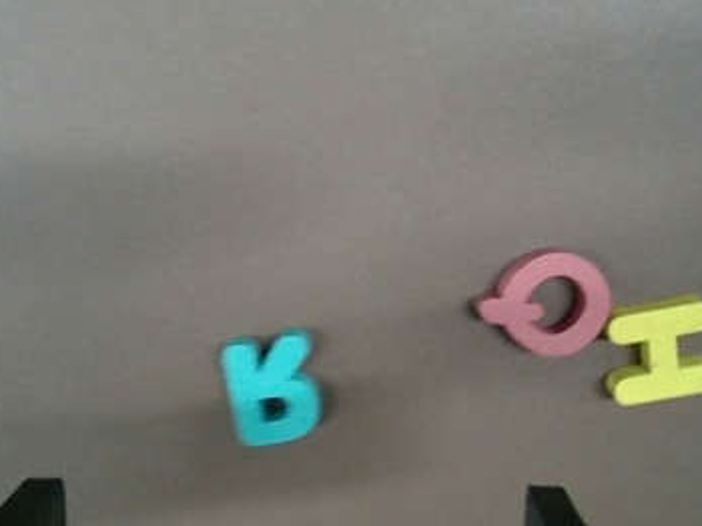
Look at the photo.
<question>Putting the teal letter near (273,388) into the spot the pink letter near (548,304) currently occupies means moving it which way in the image, left or right?</question>
<answer>right</answer>
<question>Hooking the pink letter near (548,304) and towing it leftward across the picture would take it which way, toward the centre or away from the centre?</question>
<answer>toward the centre</answer>
